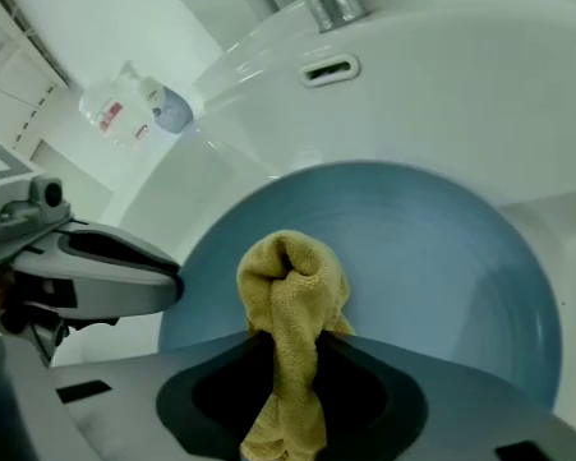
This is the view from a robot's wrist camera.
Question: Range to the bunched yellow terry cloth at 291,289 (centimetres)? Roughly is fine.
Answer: Approximately 9 centimetres

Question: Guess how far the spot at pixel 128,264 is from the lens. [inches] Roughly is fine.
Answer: Approximately 4 inches

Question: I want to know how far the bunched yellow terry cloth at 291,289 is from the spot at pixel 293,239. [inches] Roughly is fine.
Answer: Approximately 1 inch

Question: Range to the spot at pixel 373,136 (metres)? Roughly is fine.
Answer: Approximately 0.14 metres

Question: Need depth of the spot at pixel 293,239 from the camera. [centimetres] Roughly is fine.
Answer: Approximately 9 centimetres

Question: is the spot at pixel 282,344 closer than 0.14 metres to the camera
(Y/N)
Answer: Y

